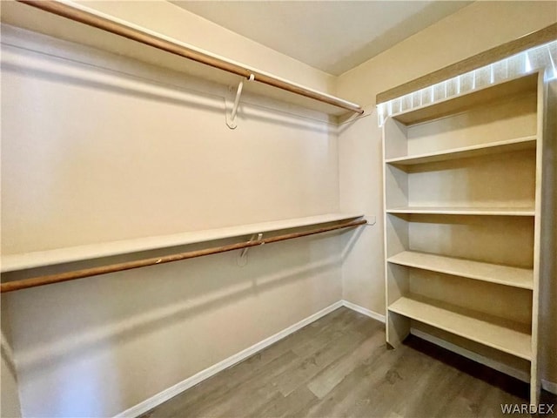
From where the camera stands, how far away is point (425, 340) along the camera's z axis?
195 centimetres

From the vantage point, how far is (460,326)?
5.02 feet

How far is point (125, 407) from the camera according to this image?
133cm

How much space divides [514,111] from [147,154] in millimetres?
2332

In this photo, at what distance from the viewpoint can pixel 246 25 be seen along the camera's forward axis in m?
1.67

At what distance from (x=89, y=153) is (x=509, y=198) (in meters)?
2.56

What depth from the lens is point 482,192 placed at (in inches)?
62.7

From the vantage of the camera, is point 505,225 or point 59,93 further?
point 505,225

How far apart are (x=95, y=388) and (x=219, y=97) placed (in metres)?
1.92

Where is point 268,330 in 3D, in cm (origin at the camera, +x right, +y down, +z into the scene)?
(-9, 105, 194)

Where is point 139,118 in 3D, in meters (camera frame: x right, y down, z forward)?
(-0.83, -0.54, 1.34)

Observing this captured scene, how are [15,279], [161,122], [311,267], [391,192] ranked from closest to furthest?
[15,279], [161,122], [391,192], [311,267]

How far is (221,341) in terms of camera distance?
5.51 feet

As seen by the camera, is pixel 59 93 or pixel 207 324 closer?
pixel 59 93

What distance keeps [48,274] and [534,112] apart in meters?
2.83

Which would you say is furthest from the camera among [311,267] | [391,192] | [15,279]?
[311,267]

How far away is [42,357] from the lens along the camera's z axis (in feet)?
3.63

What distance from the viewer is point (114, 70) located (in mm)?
1252

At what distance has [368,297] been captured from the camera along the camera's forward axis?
7.70 feet

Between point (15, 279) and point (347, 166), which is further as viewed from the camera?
point (347, 166)

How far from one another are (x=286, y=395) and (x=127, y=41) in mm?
2211

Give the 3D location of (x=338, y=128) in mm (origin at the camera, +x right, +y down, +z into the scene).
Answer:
(665, -885, 2473)

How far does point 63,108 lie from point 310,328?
2404 mm
